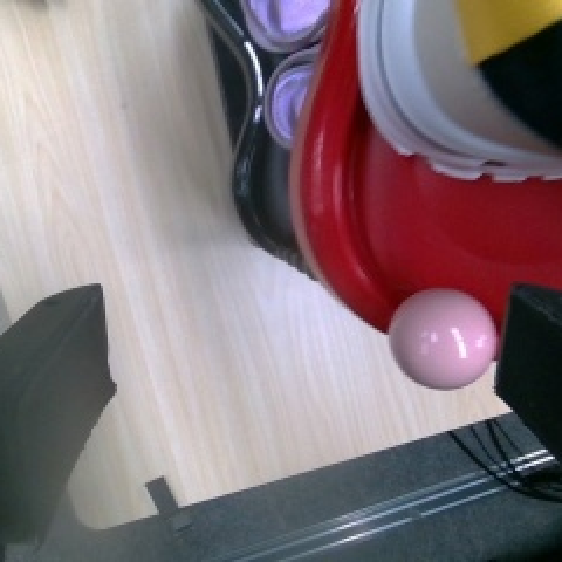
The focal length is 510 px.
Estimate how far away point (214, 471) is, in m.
0.52
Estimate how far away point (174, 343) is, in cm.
49.0
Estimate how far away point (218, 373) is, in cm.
50.1
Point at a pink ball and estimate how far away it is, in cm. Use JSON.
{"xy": [441, 331], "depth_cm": 14.6}
